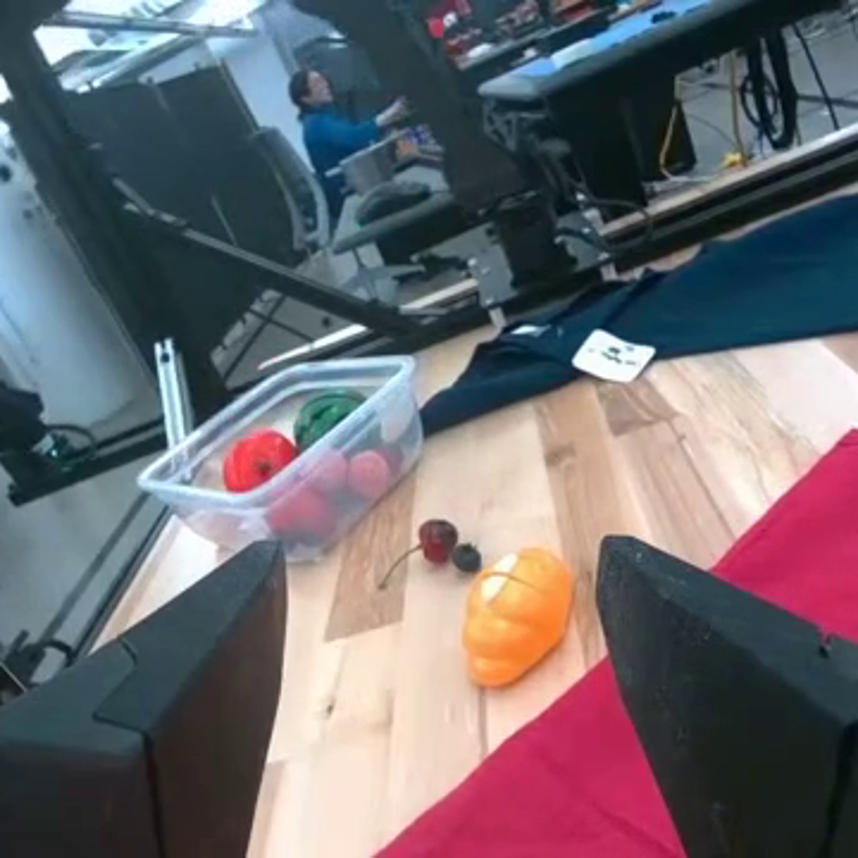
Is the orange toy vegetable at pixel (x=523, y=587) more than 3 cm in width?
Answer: yes
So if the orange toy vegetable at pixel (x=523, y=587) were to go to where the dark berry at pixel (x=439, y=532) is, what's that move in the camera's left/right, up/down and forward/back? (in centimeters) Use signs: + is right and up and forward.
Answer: -2.7, +1.2, +9.3
